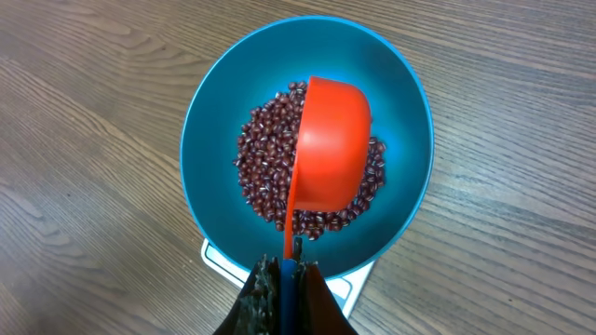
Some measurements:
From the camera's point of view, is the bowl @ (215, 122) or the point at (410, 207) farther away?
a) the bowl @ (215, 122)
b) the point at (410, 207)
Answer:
a
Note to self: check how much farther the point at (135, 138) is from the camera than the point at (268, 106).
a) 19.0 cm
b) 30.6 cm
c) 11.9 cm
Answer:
c
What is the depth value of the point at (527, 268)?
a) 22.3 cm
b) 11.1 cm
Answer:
a
